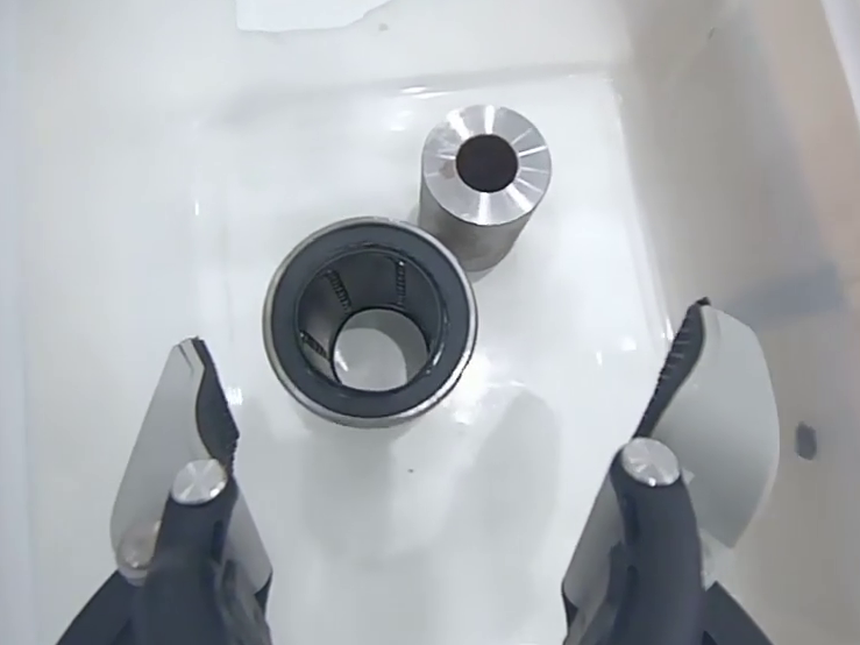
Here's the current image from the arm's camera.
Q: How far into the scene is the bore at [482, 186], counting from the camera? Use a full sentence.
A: The distance from the camera to the bore at [482, 186] is 0.161 m.
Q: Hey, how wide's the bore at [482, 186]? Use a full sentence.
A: The true width of the bore at [482, 186] is 0.018 m.
